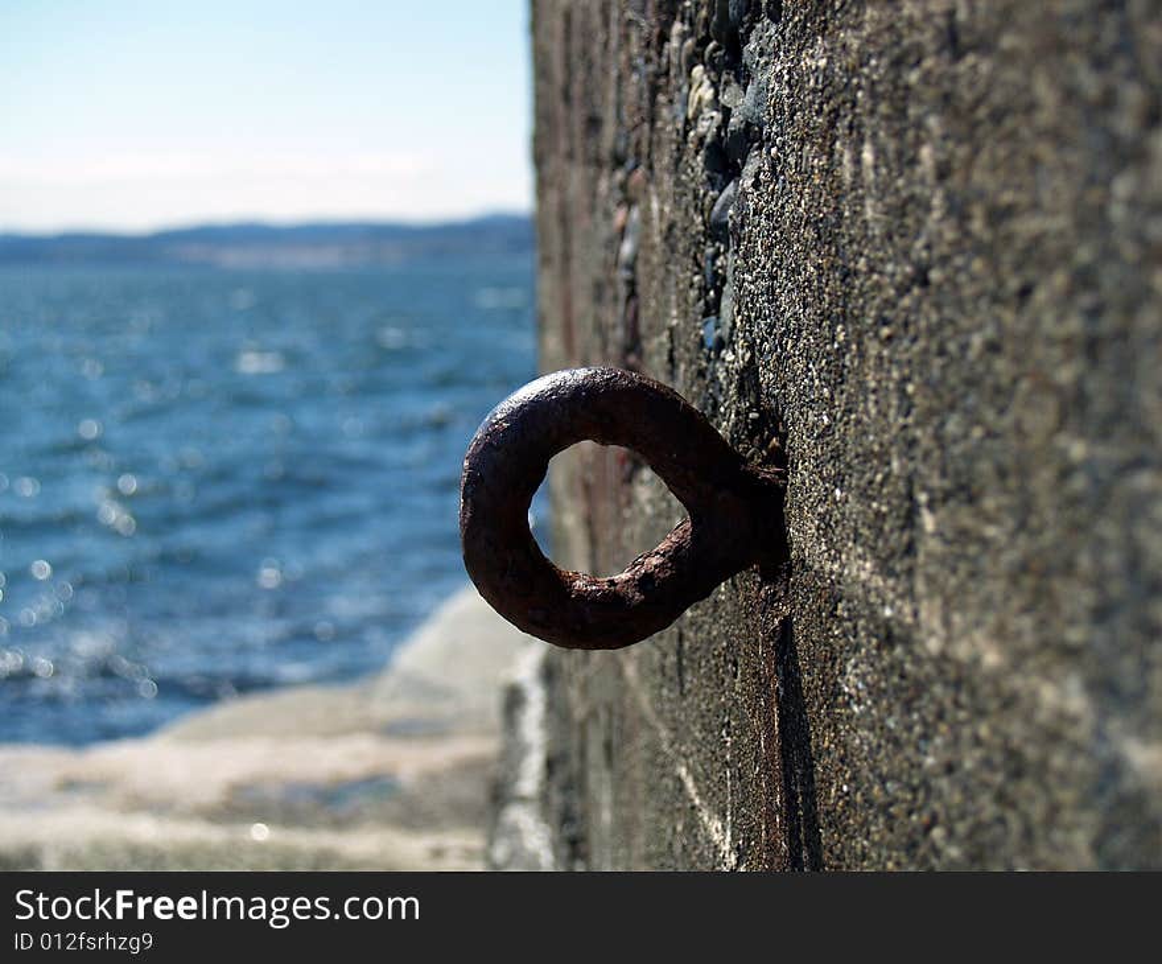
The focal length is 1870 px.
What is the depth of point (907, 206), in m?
0.442
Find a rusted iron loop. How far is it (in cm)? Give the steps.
Pixel: (658, 572)
Edges: (460, 503), (782, 514)
Size in the image = sqrt((782 - 460)^2 + (514 - 503)^2) = 322 px
Real size: about 9.5 cm
Distance from the camera = focal length * real size / size in the image = 1870 * 9.5 / 322 = 55.2 cm
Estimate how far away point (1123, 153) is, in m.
0.374
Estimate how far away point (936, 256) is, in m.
0.429
